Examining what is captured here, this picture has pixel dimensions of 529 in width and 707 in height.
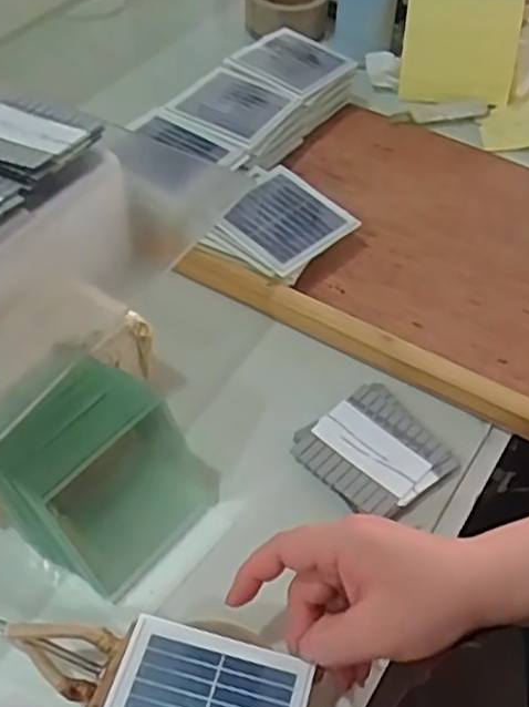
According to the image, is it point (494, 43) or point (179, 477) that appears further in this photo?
point (494, 43)

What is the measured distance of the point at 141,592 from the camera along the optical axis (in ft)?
1.42

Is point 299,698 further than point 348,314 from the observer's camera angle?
No

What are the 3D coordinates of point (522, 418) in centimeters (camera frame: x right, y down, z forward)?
(17.8, 4.5, 49.1)

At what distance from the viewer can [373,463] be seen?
47.6 centimetres

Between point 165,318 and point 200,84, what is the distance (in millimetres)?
260

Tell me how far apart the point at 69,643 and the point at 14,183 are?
30.1 centimetres

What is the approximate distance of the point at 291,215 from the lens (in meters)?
0.60

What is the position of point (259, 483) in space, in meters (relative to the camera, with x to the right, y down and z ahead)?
(-0.003, 0.086, 0.476)

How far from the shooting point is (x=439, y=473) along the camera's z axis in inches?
18.69

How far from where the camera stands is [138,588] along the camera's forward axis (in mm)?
434

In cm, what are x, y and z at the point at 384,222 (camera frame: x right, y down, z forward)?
(10.7, -11.5, 64.1)

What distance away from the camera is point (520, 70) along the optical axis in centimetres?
77.5

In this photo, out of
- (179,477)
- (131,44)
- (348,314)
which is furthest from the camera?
(131,44)

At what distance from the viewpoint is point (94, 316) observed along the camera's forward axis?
18.57 inches

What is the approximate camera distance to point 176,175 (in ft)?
1.83

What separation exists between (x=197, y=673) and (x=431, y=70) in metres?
0.66

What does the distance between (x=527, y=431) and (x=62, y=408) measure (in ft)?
1.01

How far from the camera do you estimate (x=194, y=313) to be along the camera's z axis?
0.58m

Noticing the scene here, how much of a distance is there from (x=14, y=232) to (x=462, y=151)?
0.45m

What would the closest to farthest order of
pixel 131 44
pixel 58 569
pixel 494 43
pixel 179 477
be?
pixel 58 569 < pixel 179 477 < pixel 494 43 < pixel 131 44

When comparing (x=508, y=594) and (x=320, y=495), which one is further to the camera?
(x=320, y=495)

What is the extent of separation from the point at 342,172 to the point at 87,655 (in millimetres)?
488
